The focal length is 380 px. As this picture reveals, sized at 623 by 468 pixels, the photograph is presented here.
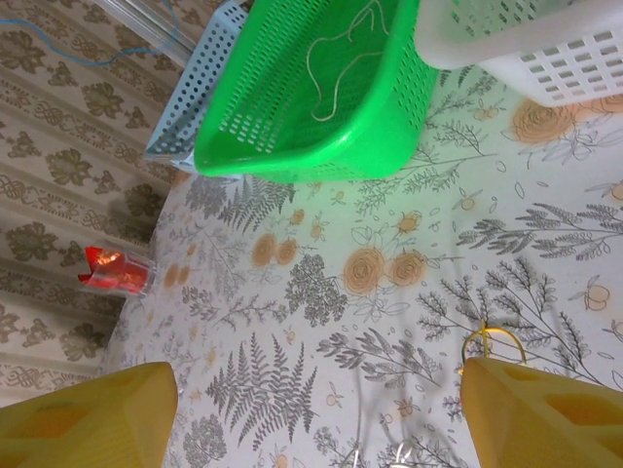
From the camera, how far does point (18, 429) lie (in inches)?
2.55

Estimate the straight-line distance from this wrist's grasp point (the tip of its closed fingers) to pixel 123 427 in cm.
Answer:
4.4

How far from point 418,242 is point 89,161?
0.644m

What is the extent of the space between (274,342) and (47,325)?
0.510 metres

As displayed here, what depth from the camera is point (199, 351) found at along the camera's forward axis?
43.9cm

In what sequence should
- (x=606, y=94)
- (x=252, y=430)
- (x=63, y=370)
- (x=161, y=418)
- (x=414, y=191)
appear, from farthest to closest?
(x=63, y=370)
(x=252, y=430)
(x=414, y=191)
(x=606, y=94)
(x=161, y=418)

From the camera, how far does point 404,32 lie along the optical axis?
24.5cm

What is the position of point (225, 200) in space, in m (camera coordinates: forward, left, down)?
(0.538, 0.126, -0.047)

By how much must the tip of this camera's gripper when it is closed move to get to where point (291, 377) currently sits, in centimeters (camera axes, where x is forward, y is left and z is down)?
(23.3, 2.1, 8.8)

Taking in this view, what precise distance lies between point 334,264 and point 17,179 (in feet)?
1.920

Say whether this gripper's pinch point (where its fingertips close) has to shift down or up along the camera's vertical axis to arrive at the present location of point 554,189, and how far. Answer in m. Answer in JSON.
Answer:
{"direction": "up", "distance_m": 0.063}

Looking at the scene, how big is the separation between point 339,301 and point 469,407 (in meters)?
0.233

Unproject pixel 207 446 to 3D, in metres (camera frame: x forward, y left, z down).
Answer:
(0.366, 0.104, 0.206)

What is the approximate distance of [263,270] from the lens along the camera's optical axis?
41.2cm

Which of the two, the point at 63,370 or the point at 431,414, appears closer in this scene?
the point at 431,414

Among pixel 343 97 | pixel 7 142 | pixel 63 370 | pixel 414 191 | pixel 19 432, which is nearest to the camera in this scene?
pixel 19 432

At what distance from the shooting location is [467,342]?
0.753ft

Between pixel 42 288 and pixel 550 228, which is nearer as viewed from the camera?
pixel 550 228

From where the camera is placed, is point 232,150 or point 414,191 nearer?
point 414,191

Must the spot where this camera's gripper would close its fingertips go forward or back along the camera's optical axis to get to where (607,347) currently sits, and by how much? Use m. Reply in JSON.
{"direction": "forward", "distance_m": 0.095}

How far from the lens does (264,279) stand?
0.404m

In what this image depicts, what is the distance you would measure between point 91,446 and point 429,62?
21.4 cm

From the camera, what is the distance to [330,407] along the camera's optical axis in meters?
0.287

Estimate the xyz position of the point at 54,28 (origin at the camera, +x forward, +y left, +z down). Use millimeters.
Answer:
(647, 447, -352)

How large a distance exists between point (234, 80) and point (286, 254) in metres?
0.215

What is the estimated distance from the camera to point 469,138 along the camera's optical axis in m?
0.292

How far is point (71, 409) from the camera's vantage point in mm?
71
